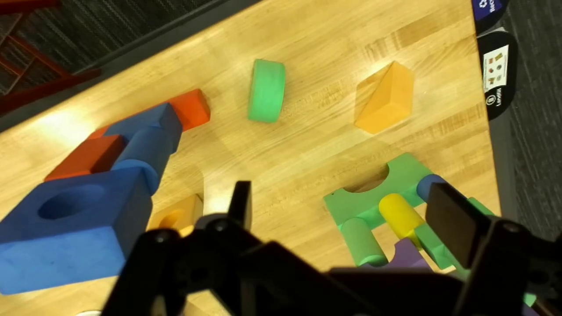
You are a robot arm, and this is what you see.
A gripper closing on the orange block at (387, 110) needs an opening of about 5.9 cm.
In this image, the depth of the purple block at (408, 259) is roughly 34.9 cm.
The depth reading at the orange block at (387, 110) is 42.7 cm.
